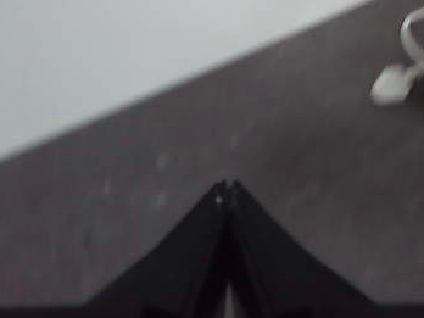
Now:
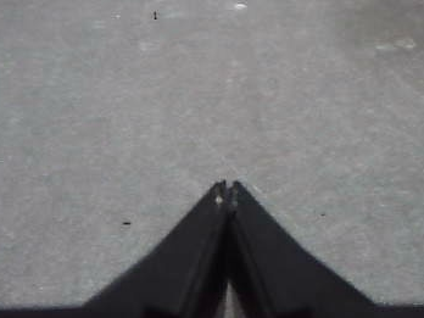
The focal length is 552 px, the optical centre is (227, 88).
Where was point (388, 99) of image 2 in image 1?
hidden
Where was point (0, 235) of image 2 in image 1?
out of view
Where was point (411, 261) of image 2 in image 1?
out of view
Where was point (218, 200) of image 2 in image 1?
on the gripper
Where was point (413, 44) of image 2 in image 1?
[317, 186]
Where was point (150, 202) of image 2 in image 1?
out of view
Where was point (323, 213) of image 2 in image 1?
out of view
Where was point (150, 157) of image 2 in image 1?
out of view
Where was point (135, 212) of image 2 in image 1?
out of view
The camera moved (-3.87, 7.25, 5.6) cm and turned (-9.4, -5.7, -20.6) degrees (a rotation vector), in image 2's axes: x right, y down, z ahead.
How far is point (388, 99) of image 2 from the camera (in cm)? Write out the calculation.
In image 1: hidden, so can't triangulate
Depth by eye ≈ 36.4 cm
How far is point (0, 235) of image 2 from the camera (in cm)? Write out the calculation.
In image 1: out of view, so can't triangulate
Depth by eye ≈ 27.2 cm
